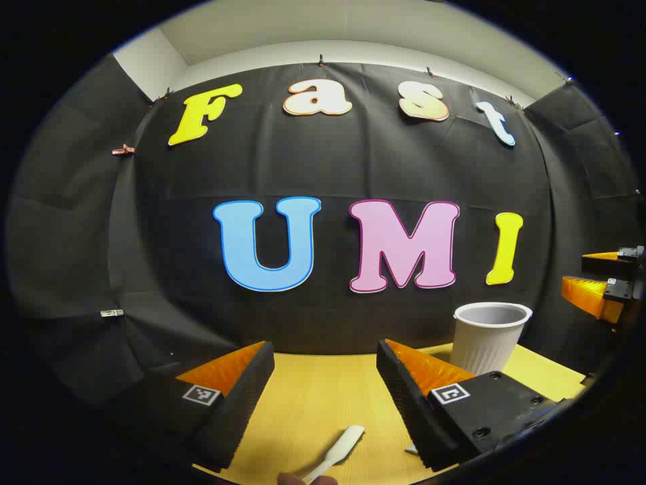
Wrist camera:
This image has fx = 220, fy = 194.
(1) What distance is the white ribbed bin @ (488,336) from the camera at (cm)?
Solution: Roughly 33.6 cm from the viewpoint.
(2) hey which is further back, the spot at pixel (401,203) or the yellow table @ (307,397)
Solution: My answer is the spot at pixel (401,203).
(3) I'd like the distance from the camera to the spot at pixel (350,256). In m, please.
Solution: I'd say 0.598 m.
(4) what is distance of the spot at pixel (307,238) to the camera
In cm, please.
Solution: Maybe 58.7 cm.
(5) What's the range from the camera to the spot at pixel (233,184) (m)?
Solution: 0.572 m, roughly.
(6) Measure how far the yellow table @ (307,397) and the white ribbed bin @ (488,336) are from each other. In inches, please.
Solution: Estimated: 18.7 in.
